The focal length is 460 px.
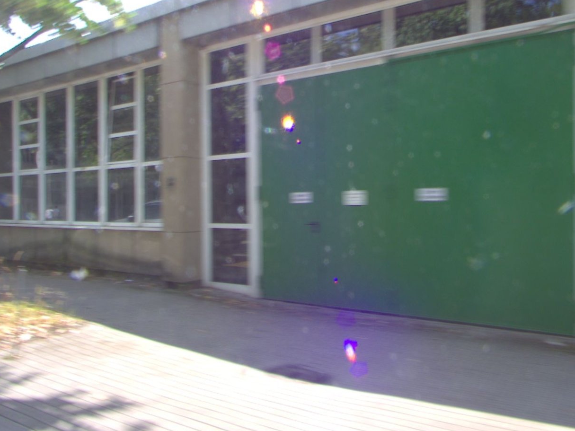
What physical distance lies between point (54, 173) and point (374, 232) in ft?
27.5

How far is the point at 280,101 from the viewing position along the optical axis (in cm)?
740

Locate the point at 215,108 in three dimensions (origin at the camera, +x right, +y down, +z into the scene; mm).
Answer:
(-1344, -1942, 8773)

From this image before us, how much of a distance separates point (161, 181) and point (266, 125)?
10.7 feet

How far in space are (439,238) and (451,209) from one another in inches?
15.9

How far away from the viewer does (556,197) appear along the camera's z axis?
17.1 ft

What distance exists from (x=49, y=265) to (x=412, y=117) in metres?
9.01

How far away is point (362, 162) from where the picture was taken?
6.57 metres

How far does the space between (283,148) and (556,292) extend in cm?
427

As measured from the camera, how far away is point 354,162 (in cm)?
668

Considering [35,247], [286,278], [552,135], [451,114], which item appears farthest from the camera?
[35,247]

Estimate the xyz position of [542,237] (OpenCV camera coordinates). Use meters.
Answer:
(2.98, 0.25, 5.30)

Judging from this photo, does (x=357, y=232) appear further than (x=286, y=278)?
No

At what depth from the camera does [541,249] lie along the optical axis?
17.4 feet

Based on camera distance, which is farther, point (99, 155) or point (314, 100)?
point (99, 155)

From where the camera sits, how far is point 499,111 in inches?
218

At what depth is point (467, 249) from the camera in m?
5.80

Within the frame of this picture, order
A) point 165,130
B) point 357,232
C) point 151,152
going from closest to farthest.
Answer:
point 357,232
point 165,130
point 151,152

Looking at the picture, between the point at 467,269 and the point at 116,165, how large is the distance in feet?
23.9

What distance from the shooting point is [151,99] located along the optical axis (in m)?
9.16

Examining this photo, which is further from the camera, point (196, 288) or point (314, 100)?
point (196, 288)

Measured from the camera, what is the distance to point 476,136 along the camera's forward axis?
18.7 ft

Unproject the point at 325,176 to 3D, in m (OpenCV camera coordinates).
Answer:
(0.58, -0.57, 6.94)
